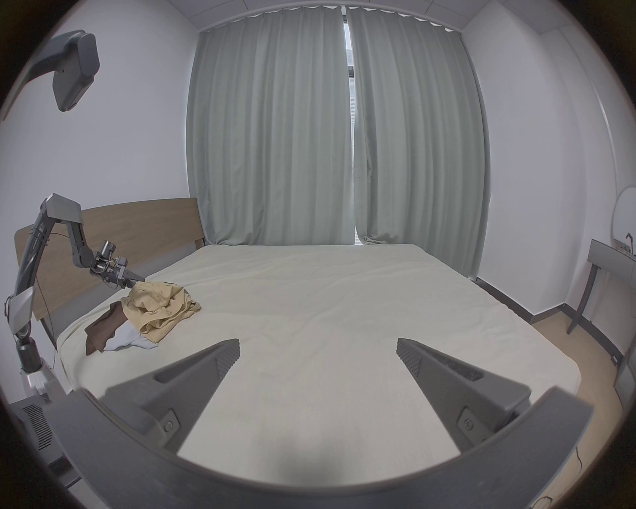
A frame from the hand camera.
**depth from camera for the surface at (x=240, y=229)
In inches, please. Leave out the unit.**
58.6

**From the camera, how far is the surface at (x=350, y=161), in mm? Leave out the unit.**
1259

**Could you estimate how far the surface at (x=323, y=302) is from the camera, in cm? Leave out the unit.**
63.2

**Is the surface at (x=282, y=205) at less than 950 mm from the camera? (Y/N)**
N.

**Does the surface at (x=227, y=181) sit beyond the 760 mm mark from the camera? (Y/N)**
Y.

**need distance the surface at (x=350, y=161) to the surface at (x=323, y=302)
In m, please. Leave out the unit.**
1.138

